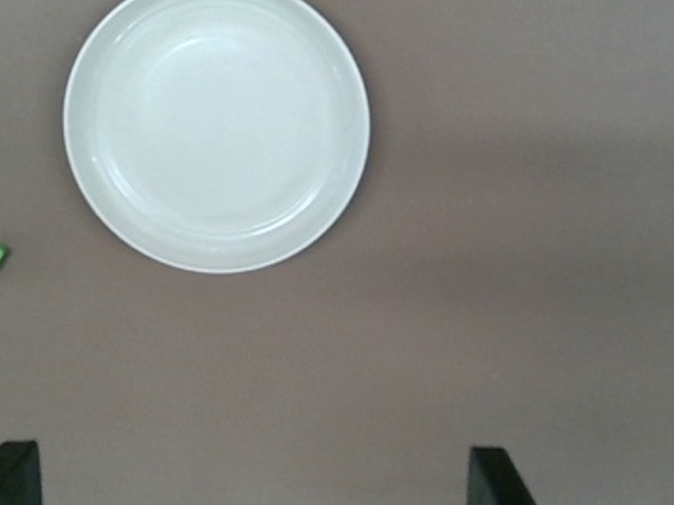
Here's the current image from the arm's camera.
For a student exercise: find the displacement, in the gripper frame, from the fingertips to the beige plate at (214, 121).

left 5.0 cm, up 7.3 cm, forward 34.1 cm

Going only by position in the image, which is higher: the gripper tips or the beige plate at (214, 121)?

the beige plate at (214, 121)

